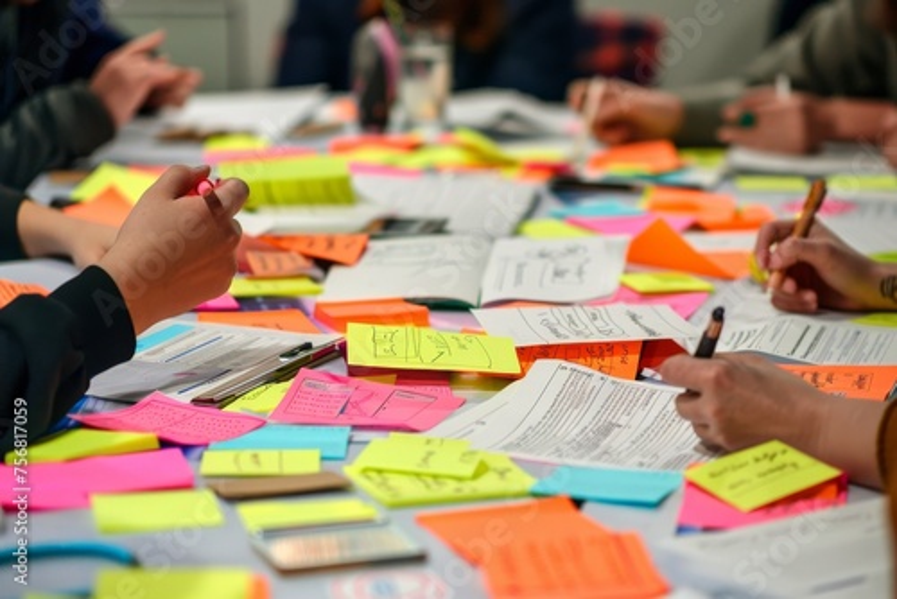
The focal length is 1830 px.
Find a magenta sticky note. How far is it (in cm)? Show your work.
Position in the image: (174, 420)
Opposite edges: (72, 416), (261, 425)
Span in pixels = sqrt((261 - 72)**2 + (425 - 416)**2) = 189 px
Physical span ~ 12.6 cm
Distance = focal length * physical span / span in pixels = 1830 * 12.6 / 189 = 122.0 cm
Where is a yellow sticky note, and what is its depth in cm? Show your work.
Position in the image: (444, 486)
Opposite edges: (359, 486), (535, 479)
Span in pixels = sqrt((535 - 359)**2 + (486 - 479)**2) = 176 px
Physical span ~ 10.9 cm
Distance = focal length * physical span / span in pixels = 1830 * 10.9 / 176 = 113.3 cm
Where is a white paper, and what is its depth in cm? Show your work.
Position in the image: (582, 422)
Opposite edges: (427, 433), (693, 433)
Span in pixels = 693 - 427 = 266 px
Physical span ~ 17.9 cm
Distance = focal length * physical span / span in pixels = 1830 * 17.9 / 266 = 123.1 cm
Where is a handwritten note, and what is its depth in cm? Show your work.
Position in the image: (361, 404)
Opposite edges: (284, 399), (460, 406)
Span in pixels = sqrt((460 - 284)**2 + (406 - 399)**2) = 176 px
Physical span ~ 12.1 cm
Distance = focal length * physical span / span in pixels = 1830 * 12.1 / 176 = 125.8 cm
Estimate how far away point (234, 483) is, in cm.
112.9
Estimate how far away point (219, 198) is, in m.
1.340
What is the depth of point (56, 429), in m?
1.210
